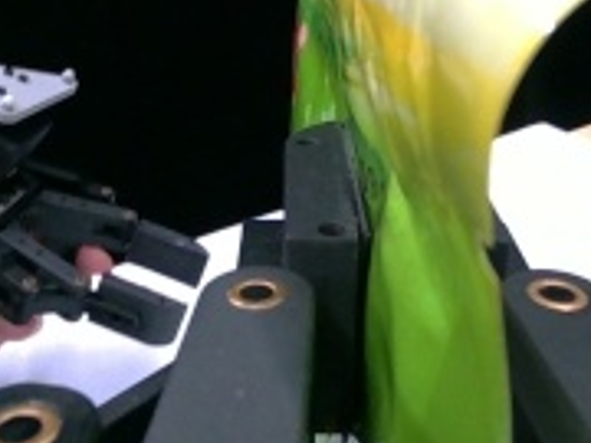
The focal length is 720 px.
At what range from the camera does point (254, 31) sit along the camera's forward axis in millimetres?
1076

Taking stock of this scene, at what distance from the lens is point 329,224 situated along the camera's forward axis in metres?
0.085

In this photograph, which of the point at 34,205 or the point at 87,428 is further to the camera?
the point at 34,205

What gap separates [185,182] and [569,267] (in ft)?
2.635

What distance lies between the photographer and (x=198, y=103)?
3.600ft

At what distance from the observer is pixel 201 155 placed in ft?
3.740

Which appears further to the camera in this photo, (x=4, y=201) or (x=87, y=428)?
(x=4, y=201)

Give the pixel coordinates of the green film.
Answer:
(438, 392)

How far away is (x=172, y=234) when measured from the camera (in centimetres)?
37.7

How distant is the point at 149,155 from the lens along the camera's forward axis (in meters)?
1.110

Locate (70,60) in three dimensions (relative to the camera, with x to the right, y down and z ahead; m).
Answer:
(-0.321, -0.231, 1.007)

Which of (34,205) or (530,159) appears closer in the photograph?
(34,205)

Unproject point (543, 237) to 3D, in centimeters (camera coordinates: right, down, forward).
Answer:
(16.0, 1.0, 45.9)

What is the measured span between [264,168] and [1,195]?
34.20 inches

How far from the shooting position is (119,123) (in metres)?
1.071

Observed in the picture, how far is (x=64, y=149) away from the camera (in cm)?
106.7

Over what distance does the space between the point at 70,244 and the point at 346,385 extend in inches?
11.85

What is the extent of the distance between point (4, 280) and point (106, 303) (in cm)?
4.3
